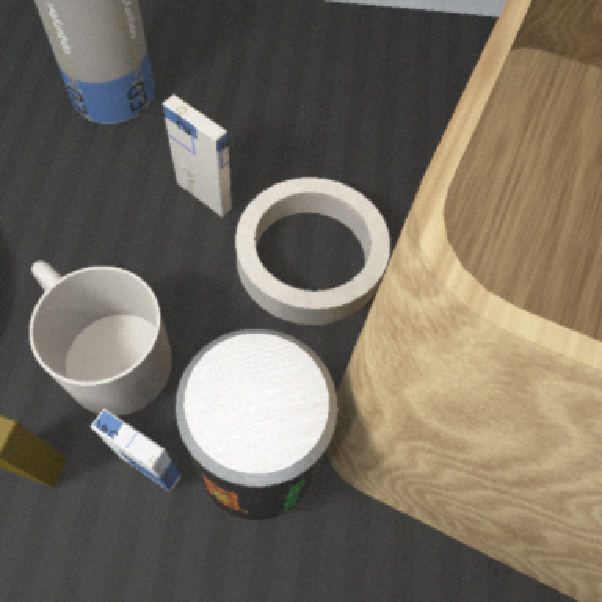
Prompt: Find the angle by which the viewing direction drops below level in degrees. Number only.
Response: 63

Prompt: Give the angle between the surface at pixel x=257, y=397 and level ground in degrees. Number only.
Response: 0

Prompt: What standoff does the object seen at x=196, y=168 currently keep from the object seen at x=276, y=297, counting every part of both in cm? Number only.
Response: 1.8

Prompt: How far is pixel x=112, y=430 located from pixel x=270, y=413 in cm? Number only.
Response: 9.0

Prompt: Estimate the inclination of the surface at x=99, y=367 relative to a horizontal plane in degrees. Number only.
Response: 0

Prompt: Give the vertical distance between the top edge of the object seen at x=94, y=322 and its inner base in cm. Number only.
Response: 5.9

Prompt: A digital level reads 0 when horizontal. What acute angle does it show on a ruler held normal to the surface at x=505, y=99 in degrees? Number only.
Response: 90

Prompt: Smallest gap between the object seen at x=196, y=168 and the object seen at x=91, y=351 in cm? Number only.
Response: 9.2

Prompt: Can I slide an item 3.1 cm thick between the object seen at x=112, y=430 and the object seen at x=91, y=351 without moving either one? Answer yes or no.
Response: no

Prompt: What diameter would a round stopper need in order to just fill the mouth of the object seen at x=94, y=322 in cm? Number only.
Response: 6.7

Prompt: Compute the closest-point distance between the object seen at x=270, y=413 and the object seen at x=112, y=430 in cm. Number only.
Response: 1.1

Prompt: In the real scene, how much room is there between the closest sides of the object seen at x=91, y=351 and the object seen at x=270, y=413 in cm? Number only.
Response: 3.8

